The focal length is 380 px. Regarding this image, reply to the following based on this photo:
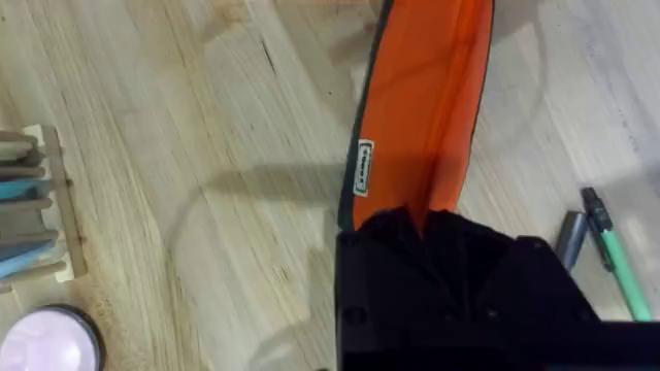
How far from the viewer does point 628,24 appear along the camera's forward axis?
11.21 inches

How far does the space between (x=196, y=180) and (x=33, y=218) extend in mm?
129

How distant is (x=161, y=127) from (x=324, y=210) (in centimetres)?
14.9

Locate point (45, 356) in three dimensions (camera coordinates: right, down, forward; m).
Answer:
(-0.223, 0.132, 0.297)

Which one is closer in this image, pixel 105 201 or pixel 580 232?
pixel 580 232

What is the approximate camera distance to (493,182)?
11.41 inches

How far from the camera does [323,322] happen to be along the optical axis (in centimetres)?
29.7

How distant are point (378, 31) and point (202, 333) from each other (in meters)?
0.277

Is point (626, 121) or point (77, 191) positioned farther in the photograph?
point (77, 191)

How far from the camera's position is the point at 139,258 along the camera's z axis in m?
0.306

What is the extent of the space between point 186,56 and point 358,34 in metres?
0.140

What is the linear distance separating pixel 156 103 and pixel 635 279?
39.5 centimetres

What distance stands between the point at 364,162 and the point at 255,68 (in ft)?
0.415

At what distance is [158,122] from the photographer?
0.306m

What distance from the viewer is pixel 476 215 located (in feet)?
0.953

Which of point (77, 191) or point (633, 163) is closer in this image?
point (633, 163)

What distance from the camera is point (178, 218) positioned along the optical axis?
0.304 metres

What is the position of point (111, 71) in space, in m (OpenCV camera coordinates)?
(-0.177, -0.097, 0.308)

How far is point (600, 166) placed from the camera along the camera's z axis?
285mm

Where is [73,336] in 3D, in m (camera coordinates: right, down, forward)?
(-0.199, 0.116, 0.295)

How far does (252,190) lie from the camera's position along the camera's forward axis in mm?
301
